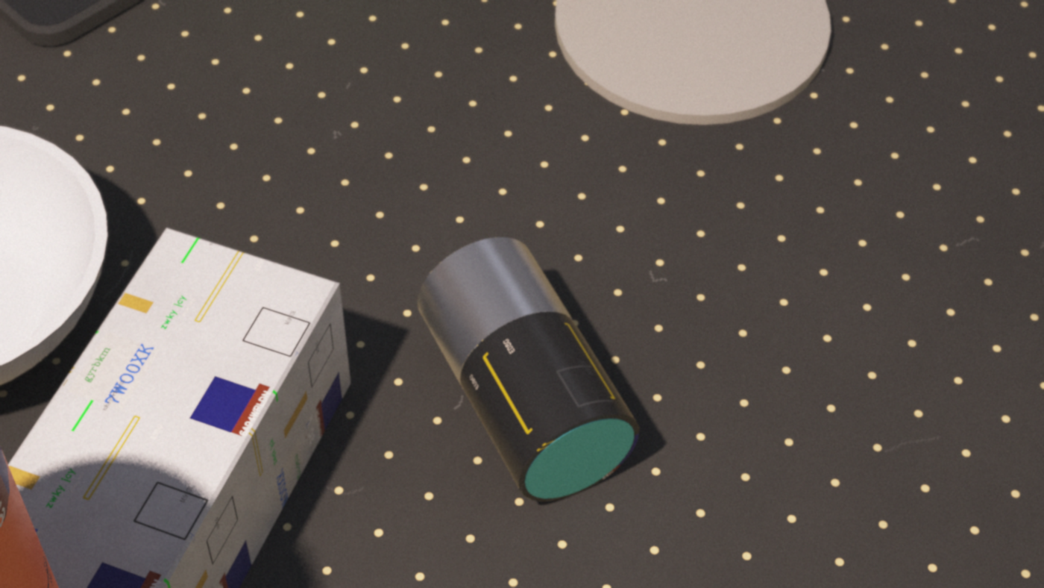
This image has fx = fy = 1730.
- distance camera to the point at (x=585, y=396): 41.4 cm
- the battery at (x=526, y=369) camera depth: 41.9 cm
- measured depth of the point at (x=20, y=490): 38.2 cm
- 3D dist the point at (x=20, y=490) to the battery at (x=526, y=369): 12.0 cm
- the point at (x=30, y=345) distance to camera: 42.3 cm
- the point at (x=592, y=396) range from camera: 41.5 cm
